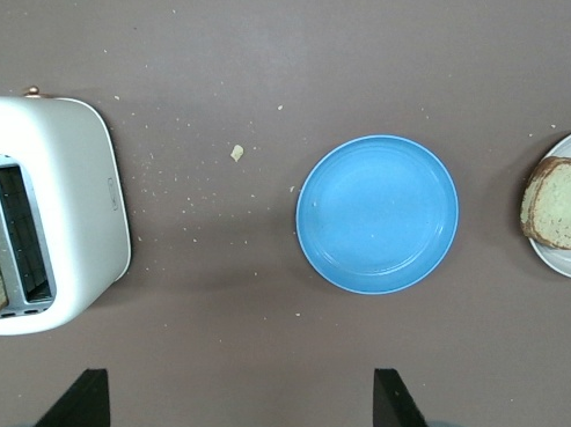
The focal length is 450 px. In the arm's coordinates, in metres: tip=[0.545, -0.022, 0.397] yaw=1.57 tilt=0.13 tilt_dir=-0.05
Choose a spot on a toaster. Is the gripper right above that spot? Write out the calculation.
Toaster: pixel (34, 151)
Going straight down, the gripper lands at: (264, 187)
Offset right in the image ≈ -0.198 m
Offset up in the image ≈ 0.065 m
Image right, in the arm's axes = (cos(yaw), sin(yaw)) = (cos(1.57), sin(1.57)) = (0.001, 1.000)
Image up, in the arm's axes = (-sin(yaw), cos(yaw)) = (-1.000, 0.001)
Move = offset right × image right + offset up × image up = -0.198 × (0.001, 1.000) + 0.065 × (-1.000, 0.001) = (-0.065, -0.198) m
Target = tip + move = (0.545, -0.022) + (-0.065, -0.198) = (0.480, -0.220) m
Distance to move = √((-0.065)² + (-0.198)²) = 0.208 m
Lined up (within 0.02 m)? 0.208 ≥ 0.02, so no
